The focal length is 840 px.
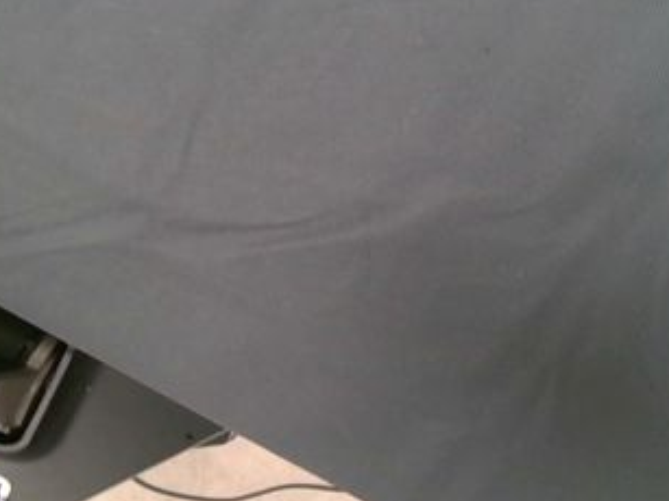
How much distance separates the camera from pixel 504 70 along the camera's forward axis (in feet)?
0.951

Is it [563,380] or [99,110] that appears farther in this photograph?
[563,380]

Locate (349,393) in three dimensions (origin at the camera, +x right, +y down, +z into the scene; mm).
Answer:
(6, 57, 337)

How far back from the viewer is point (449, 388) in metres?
0.333

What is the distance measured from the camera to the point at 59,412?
3.319 ft

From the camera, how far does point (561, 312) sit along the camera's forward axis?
1.047 ft

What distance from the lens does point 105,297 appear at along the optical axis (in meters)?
0.330

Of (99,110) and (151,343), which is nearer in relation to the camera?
(99,110)

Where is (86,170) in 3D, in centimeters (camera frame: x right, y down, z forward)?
(-9.3, -3.0, 31.1)

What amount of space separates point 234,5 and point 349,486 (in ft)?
0.655

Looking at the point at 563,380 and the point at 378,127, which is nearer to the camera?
the point at 378,127

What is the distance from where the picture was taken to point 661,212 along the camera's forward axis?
0.303 metres

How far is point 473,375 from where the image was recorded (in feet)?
1.085

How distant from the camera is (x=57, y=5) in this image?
0.951ft

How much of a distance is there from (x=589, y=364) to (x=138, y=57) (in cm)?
20.5

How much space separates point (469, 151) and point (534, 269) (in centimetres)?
5.2

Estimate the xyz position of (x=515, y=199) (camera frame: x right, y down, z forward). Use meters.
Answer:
(0.066, -0.019, 0.306)

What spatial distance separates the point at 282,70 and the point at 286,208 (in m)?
0.051

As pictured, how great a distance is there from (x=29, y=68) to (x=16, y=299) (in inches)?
3.66

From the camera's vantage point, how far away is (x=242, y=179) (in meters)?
0.310

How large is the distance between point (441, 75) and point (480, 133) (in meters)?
0.025
